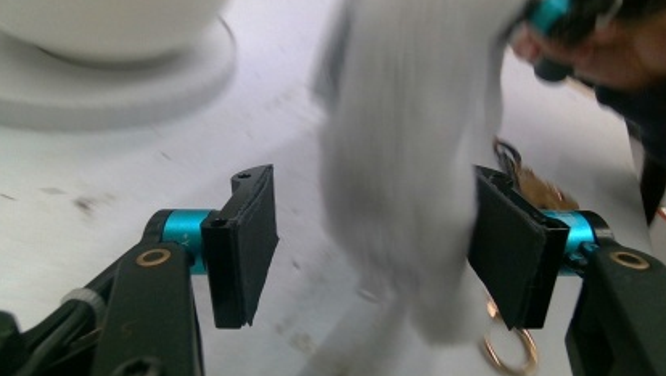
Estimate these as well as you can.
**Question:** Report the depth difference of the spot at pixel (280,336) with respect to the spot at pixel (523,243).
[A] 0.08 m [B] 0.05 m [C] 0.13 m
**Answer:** B

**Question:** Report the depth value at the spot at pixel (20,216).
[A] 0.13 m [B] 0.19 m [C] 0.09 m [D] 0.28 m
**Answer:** A

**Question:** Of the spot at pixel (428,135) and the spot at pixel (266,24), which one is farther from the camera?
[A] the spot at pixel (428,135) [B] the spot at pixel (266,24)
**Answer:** B

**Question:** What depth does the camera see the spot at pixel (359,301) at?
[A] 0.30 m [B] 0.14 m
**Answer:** B

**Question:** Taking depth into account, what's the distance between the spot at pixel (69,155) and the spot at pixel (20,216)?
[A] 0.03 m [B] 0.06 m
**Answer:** A

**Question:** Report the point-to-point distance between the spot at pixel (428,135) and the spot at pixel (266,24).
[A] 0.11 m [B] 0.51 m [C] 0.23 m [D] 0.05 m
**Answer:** C

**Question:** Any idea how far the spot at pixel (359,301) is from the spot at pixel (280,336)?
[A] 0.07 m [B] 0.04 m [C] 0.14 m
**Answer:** B

